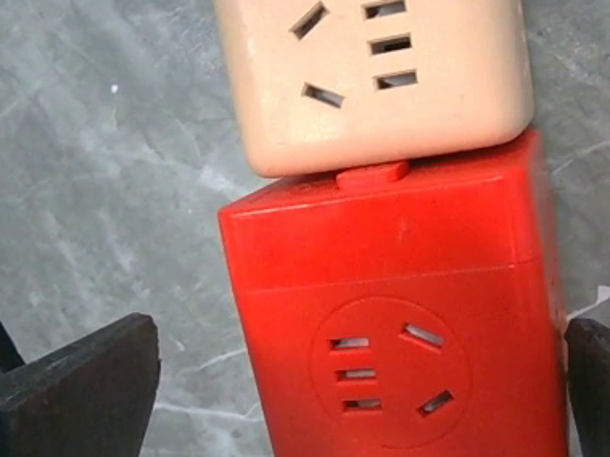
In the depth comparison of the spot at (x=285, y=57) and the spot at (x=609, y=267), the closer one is the spot at (x=285, y=57).
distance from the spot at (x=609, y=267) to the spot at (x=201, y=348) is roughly 5 inches
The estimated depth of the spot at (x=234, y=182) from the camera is 8 inches.
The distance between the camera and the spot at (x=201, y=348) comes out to 8 inches.
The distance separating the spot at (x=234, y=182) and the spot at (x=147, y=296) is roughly 2 inches.
